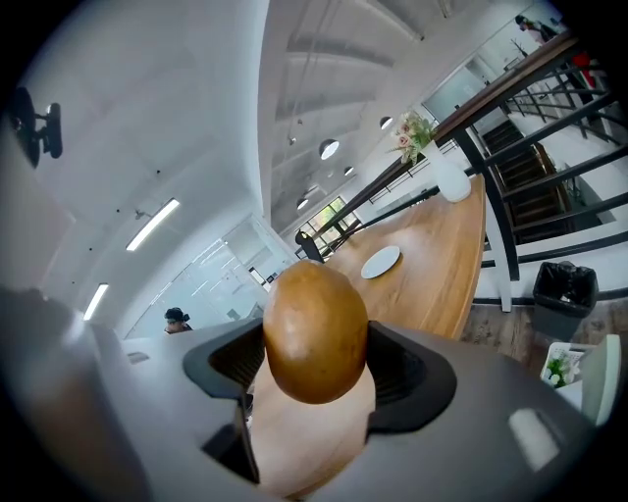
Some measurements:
**Guess how far the point near (315, 329) is from the lens.**
7 cm.

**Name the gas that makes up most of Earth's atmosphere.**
Nitrogen

**Give me the depth of the surface at (260, 230).**
352 cm.

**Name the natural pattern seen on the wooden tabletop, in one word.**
Grain

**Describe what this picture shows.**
A gripper holds a shiny brown, egg-shaped object above a wooden table with a white plate and a vase of flowers, in a bright white room with a dark railing.

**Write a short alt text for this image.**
A gripper holding a brown oval object near a wooden table.

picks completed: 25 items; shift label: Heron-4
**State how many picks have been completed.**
25 items

**Find the distance between the surface at (421, 324) and the point near (315, 329).**
24 cm.

